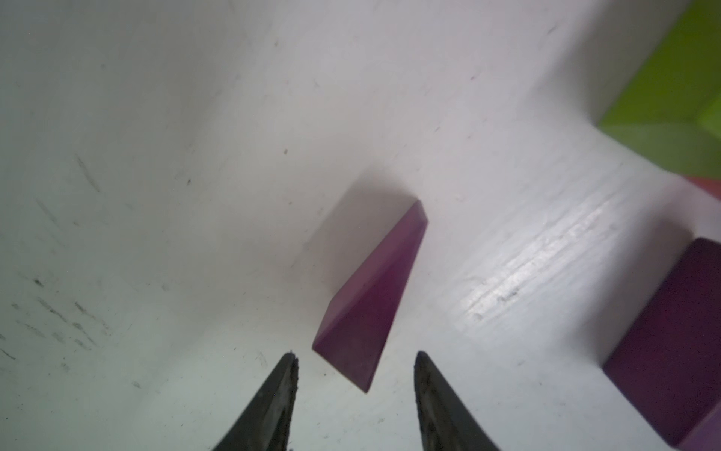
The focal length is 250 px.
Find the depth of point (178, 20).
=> Point (178, 20) sits 9.5 cm from the camera.
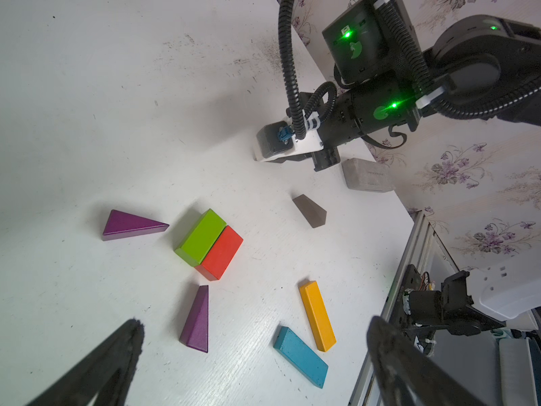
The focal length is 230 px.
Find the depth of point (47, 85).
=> Point (47, 85) sits 24.3 cm from the camera.
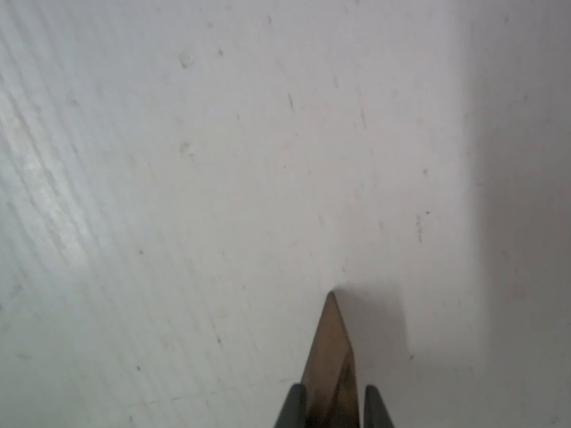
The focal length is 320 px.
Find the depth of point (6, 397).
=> Point (6, 397) sits 10.9 cm from the camera.
